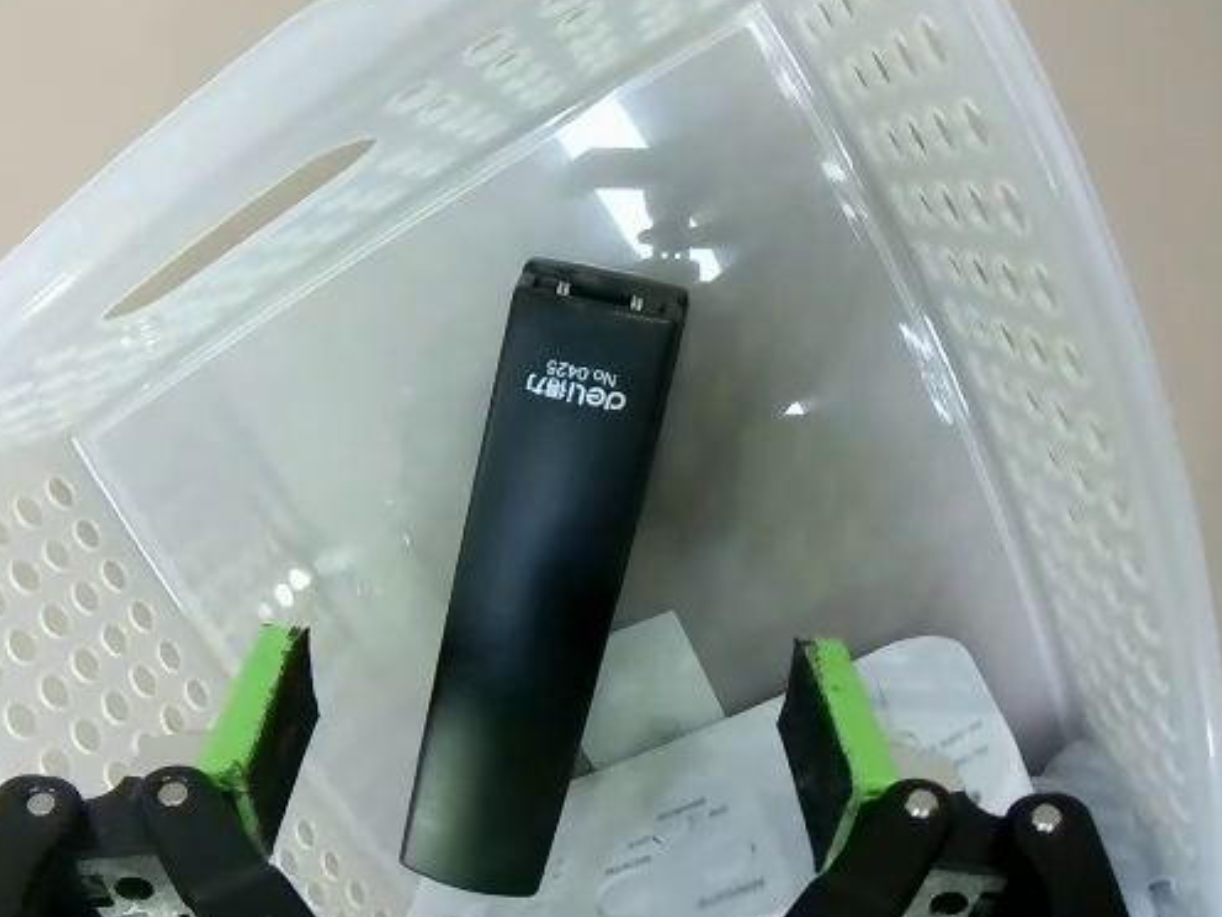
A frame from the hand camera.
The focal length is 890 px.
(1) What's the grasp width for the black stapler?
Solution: About 1.2 inches.
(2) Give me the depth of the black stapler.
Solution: About 6.2 inches.
